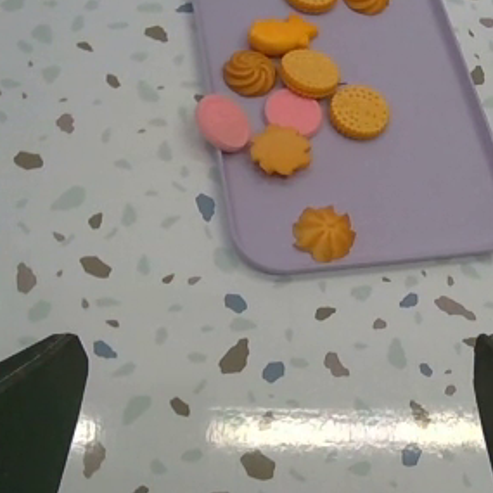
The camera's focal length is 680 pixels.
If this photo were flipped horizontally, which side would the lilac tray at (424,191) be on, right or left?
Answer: left
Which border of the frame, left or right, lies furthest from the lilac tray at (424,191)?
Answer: left
